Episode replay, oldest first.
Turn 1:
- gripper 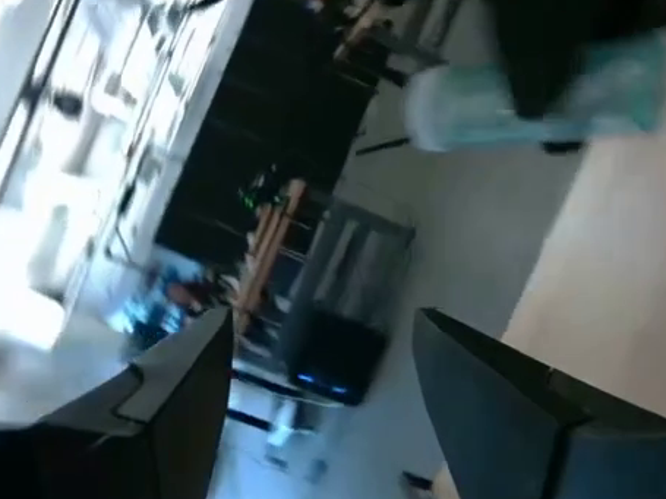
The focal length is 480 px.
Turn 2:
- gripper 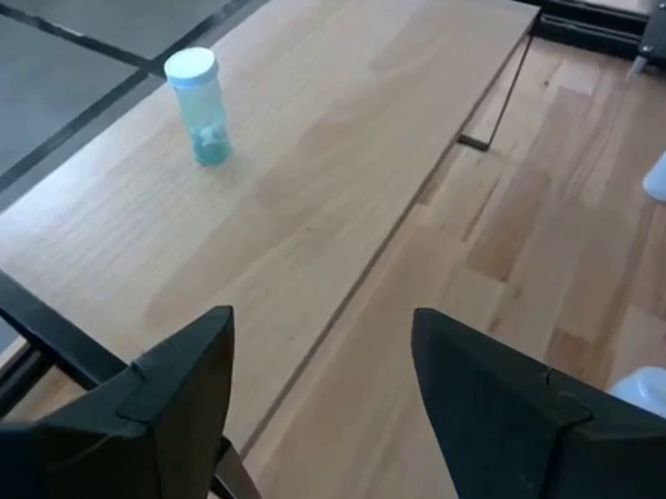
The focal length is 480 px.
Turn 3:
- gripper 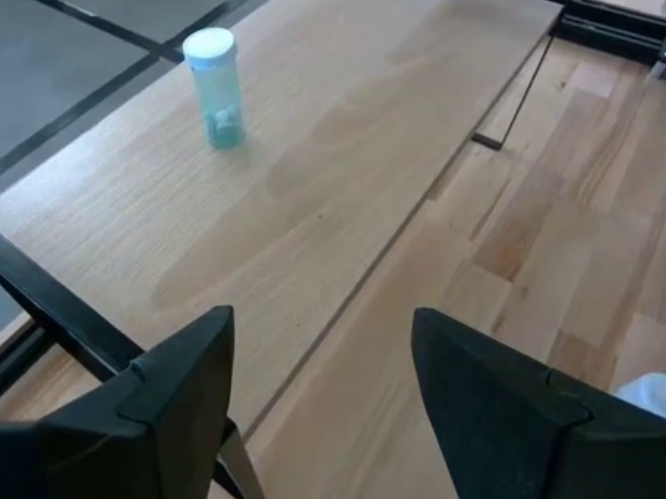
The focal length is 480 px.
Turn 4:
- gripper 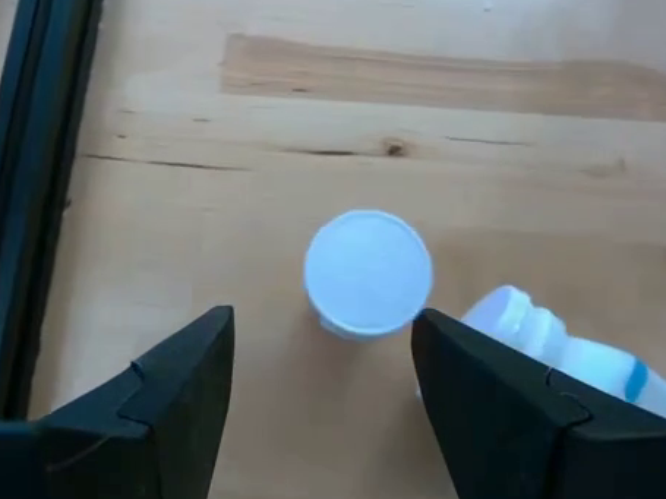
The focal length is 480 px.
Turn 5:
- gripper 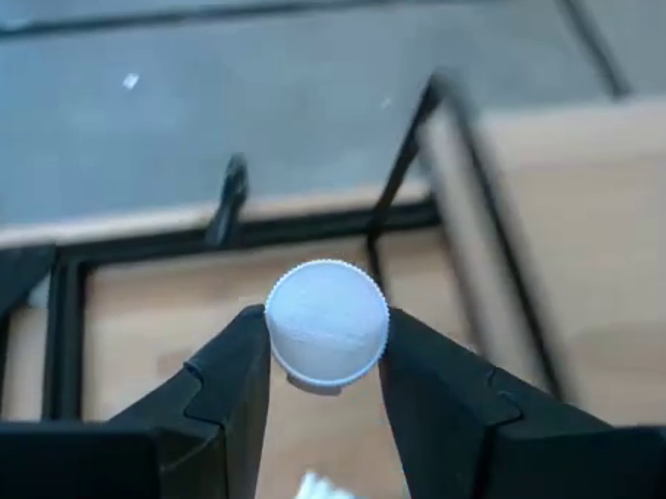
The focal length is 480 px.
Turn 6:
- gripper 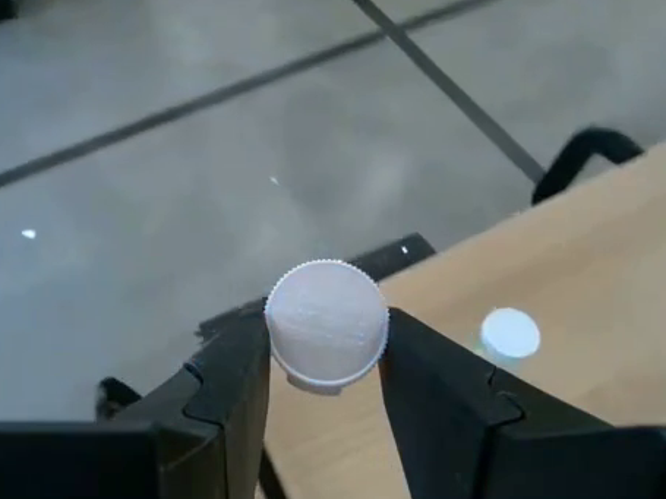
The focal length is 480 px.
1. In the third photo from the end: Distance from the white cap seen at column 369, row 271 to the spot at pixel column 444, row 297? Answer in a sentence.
It comes to 0.2 feet.
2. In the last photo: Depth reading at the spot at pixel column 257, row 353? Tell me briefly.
Roughly 0.3 feet.
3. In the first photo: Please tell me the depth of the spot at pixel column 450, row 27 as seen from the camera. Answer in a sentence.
It's 11.3 feet away.
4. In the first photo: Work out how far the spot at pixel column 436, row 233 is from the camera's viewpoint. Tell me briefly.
9.9 feet from the camera.
